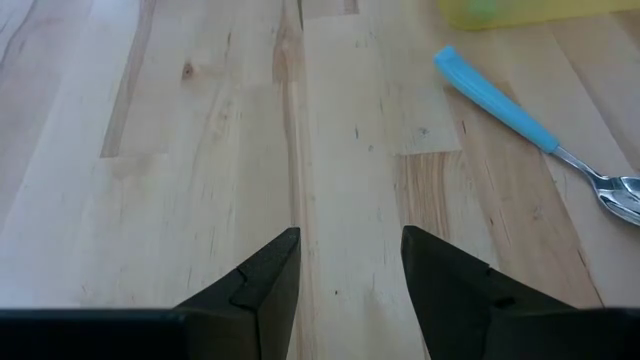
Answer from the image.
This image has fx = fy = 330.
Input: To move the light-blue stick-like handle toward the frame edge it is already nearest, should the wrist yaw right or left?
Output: left
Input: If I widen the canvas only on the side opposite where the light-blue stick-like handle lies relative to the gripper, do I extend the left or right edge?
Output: left
